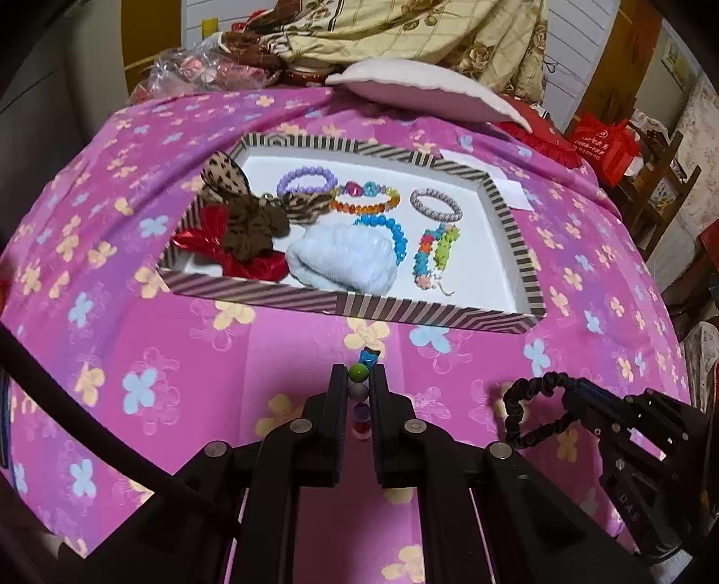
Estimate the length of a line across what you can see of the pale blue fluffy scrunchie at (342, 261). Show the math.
Real span ≈ 8.5 cm
Edges: (285, 251), (396, 261)
Apparent span = sqrt((396 - 285)^2 + (261 - 251)^2) = 111 px
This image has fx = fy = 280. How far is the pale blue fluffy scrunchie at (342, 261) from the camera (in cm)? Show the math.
Distance = focal length * real span / apparent span = 280 * 8.5 / 111 = 21.4 cm
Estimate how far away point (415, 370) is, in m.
0.20
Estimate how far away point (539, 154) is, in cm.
44.5
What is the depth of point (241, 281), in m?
0.18
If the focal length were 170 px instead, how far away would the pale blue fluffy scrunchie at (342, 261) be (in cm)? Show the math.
Distance = focal length * real span / apparent span = 170 * 8.5 / 111 = 13.0 cm
